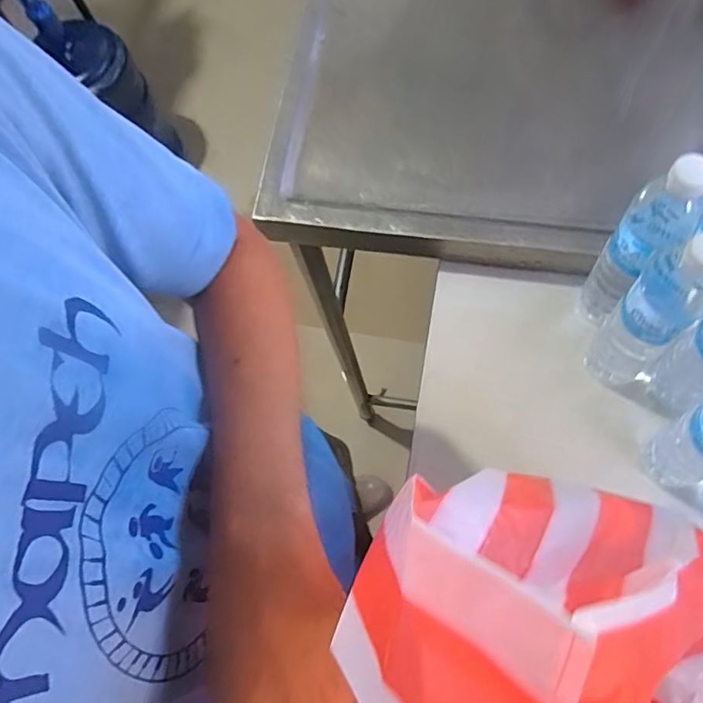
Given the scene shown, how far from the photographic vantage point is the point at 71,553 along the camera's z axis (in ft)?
0.71

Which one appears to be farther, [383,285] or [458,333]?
[383,285]

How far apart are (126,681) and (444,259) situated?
0.52m

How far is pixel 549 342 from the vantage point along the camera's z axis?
605 millimetres

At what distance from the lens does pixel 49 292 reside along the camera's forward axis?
0.751 ft

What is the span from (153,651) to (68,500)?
9.2 centimetres

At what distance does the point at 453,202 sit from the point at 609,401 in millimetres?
283

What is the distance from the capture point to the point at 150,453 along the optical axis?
26.2cm

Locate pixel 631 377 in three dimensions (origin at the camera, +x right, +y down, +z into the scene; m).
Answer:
(0.306, 0.029, 0.555)

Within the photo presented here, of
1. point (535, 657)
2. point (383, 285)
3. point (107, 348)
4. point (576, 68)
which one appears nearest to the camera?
point (535, 657)

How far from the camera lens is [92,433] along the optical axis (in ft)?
0.76

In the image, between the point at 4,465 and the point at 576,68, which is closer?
the point at 4,465

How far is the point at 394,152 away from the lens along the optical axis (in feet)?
2.21

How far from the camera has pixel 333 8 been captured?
76.3 centimetres

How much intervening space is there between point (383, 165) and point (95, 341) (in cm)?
49.7

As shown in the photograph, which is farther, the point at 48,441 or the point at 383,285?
the point at 383,285

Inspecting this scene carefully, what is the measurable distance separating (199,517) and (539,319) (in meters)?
0.45

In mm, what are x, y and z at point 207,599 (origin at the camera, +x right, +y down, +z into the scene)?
(-79, 140, 294)

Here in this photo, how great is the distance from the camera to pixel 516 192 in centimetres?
63.3

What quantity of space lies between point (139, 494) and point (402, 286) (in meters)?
1.60

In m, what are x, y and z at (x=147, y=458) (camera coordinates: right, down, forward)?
(-0.094, 0.052, 0.261)

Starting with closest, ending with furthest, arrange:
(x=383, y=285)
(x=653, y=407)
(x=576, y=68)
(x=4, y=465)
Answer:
(x=4, y=465) → (x=653, y=407) → (x=576, y=68) → (x=383, y=285)

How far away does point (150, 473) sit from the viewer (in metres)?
0.27
